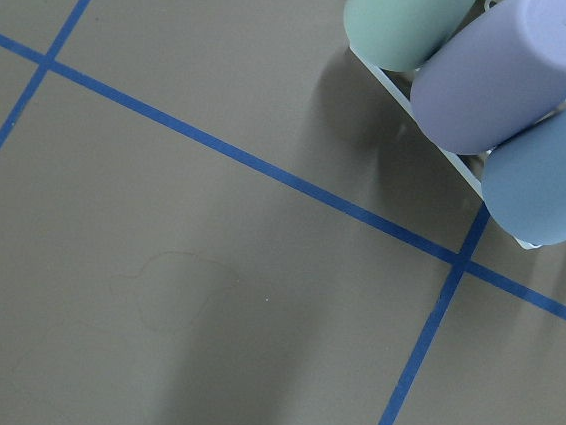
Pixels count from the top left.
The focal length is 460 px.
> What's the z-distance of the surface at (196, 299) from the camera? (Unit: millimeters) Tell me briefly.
The surface at (196, 299) is at a depth of 373 millimeters.
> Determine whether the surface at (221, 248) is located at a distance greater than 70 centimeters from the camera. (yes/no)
No
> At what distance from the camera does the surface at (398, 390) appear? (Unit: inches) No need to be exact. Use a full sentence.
The camera is separated from the surface at (398, 390) by 14 inches.
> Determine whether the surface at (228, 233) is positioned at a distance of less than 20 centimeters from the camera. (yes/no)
No
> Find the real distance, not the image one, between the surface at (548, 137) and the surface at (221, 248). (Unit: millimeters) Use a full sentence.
The direct distance between the surface at (548, 137) and the surface at (221, 248) works out to 242 millimeters.
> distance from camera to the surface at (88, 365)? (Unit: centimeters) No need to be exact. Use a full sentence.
The surface at (88, 365) appears at a camera distance of 37 centimeters.
